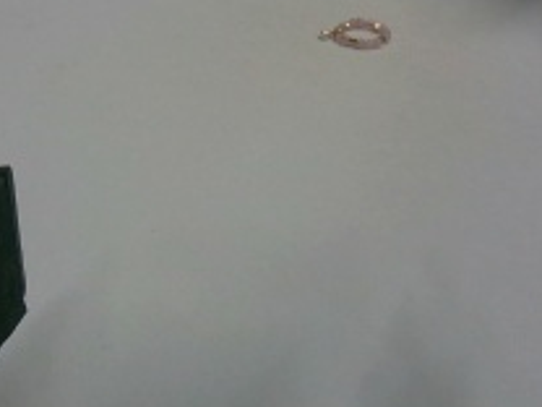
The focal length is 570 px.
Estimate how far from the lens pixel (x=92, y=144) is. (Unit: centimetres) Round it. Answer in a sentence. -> Measured from the camera, pixel (x=92, y=144) is 21 cm away.
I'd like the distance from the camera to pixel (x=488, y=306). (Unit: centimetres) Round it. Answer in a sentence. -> The camera depth at pixel (x=488, y=306) is 17 cm.
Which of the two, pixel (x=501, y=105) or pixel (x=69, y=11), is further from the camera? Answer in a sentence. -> Of pixel (x=501, y=105) and pixel (x=69, y=11), the camera is farther from pixel (x=69, y=11).
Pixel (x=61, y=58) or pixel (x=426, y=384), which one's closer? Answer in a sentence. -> Pixel (x=426, y=384) and pixel (x=61, y=58) differ in depth, and the closer of them is pixel (x=426, y=384).
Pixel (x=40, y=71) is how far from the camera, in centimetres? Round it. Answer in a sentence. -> Along the camera's viewing axis, pixel (x=40, y=71) is 25 cm out.
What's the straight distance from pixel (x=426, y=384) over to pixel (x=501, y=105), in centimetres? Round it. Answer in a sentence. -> From pixel (x=426, y=384) to pixel (x=501, y=105) it is 14 cm.
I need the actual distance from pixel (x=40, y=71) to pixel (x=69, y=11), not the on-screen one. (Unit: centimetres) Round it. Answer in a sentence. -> The Euclidean distance from pixel (x=40, y=71) to pixel (x=69, y=11) measures 6 cm.
